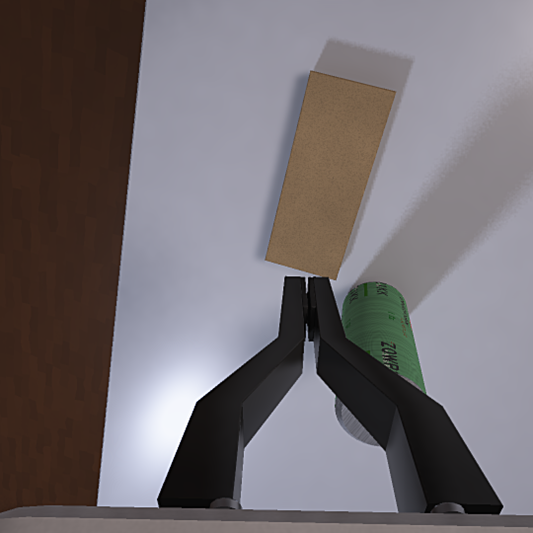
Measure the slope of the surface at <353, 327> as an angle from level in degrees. 90 degrees
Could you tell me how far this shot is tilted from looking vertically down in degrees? 24 degrees
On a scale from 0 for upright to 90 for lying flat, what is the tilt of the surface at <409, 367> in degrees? 0 degrees
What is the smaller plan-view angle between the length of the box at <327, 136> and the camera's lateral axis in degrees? 77 degrees
